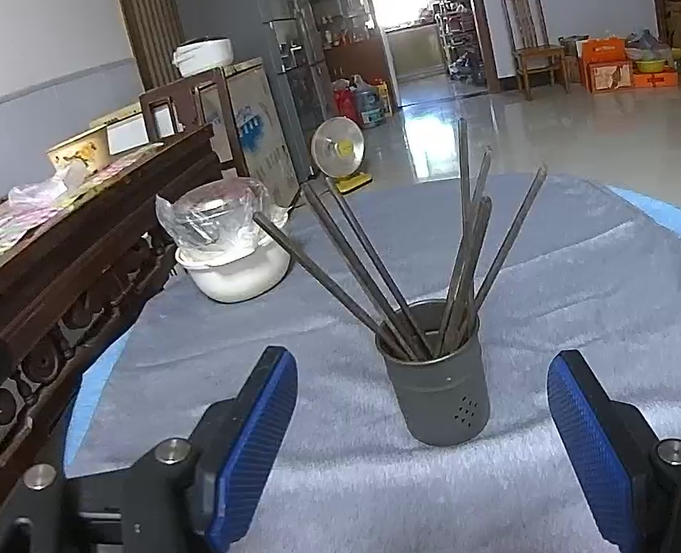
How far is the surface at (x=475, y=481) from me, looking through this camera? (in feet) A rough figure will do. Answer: 1ft.
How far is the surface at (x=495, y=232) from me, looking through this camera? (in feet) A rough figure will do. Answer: 2ft.
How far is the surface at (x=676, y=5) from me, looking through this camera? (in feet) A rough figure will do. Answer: 11ft.
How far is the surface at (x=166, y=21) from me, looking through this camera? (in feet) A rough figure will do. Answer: 9ft.
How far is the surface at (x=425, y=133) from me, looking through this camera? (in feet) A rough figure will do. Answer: 12ft.
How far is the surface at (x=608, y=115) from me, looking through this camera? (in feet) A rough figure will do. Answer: 10ft.
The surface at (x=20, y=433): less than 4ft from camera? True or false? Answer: True.
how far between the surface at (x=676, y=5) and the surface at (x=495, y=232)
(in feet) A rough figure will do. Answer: 15ft.
